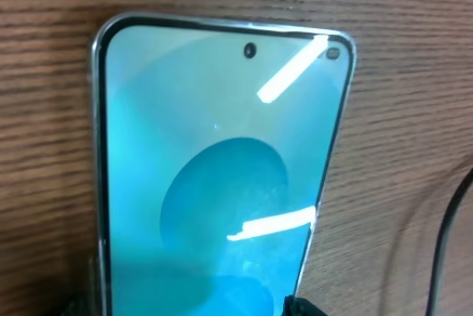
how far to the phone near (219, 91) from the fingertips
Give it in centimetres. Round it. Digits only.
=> 6
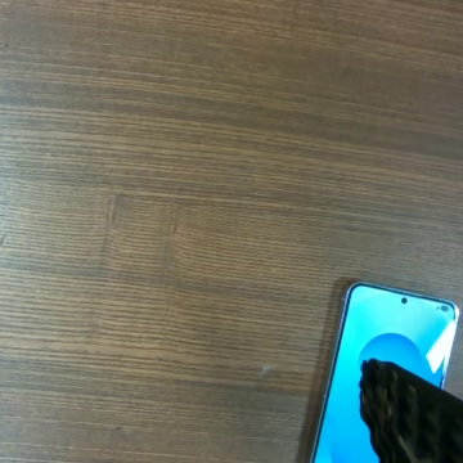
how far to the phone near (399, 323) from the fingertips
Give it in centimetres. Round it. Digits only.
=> 21
